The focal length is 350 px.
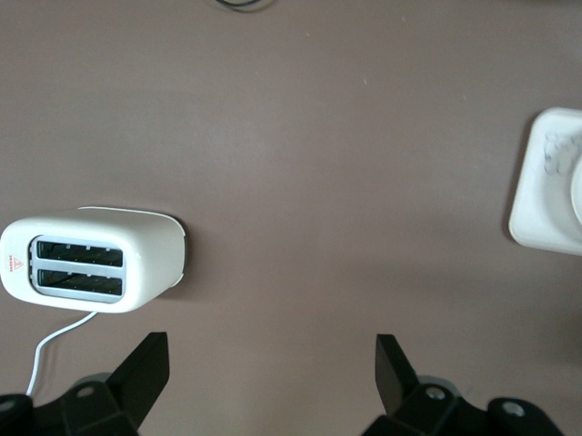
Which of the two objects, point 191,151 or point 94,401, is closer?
point 94,401

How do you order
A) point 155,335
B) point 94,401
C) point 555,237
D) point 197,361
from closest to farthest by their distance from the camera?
point 94,401 → point 155,335 → point 555,237 → point 197,361

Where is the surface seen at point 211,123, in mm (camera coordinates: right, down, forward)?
(-142, -171, 607)

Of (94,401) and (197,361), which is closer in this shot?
(94,401)

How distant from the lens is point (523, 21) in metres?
0.548

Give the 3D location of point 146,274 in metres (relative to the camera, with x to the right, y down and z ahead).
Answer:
(-0.210, 0.075, 0.501)

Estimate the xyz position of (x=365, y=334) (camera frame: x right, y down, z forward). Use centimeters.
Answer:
(12.8, 20.2, 63.0)

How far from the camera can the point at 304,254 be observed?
2.039ft

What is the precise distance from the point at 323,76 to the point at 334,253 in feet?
0.983

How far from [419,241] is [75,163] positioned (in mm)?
628

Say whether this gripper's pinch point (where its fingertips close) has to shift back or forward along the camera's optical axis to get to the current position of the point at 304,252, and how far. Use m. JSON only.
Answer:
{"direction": "forward", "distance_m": 0.456}

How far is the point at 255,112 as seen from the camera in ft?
1.962

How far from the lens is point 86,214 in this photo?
55.7 cm

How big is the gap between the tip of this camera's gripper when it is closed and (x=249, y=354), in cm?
52.7

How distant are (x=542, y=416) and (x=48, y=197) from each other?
2.517 ft

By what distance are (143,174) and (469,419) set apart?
63.3 cm

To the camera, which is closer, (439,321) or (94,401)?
(94,401)

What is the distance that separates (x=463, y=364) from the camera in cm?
62.2

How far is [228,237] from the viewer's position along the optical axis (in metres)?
0.629

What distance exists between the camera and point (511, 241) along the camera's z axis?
0.589m

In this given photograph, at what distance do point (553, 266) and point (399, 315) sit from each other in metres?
0.268

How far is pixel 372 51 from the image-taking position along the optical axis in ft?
1.874

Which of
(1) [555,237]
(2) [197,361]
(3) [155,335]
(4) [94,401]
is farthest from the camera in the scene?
(2) [197,361]

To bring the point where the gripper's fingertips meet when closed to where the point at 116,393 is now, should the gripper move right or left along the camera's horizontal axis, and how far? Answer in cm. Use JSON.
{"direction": "left", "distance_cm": 4.7}

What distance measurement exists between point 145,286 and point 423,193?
46.1 cm

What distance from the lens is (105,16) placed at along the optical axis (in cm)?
60.0

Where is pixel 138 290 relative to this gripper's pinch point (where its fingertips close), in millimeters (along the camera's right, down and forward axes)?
(-208, 34, 331)
